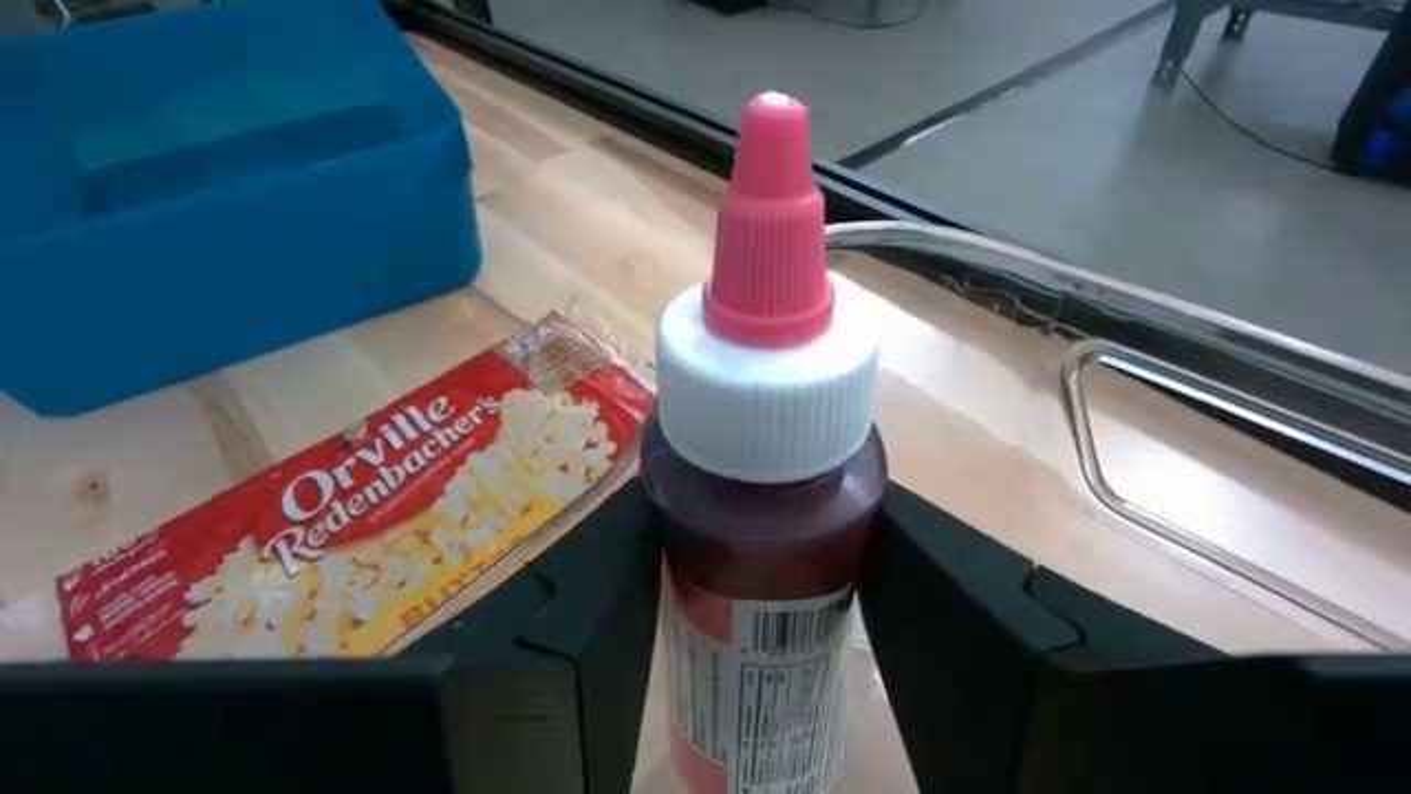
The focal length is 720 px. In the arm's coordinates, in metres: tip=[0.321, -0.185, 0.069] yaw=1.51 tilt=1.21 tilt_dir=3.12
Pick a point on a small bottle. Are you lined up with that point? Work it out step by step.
Small bottle: at (761, 442)
Spot straight below the gripper: (770, 512)
Error right in the image ≈ -0.001 m
Error up in the image ≈ -0.013 m (measured parallel to the ground, though from here the point appears above the landing spot)
Image right, in the arm's axes = (cos(yaw), sin(yaw)) = (cos(1.51), sin(1.51)) = (0.061, 0.998)
Image up, in the arm's axes = (-sin(yaw), cos(yaw)) = (-0.998, 0.061)
Move = error right × image right + error up × image up = -0.001 × (0.061, 0.998) + (-0.013) × (-0.998, 0.061) = (0.013, -0.002) m
New position = tip + move = (0.321, -0.185) + (0.013, -0.002) = (0.334, -0.187) m
Length of the move = √(0.013² + (-0.002)²) = 0.013 m
Lined up (within 0.02 m)? 0.013 < 0.02, so yes
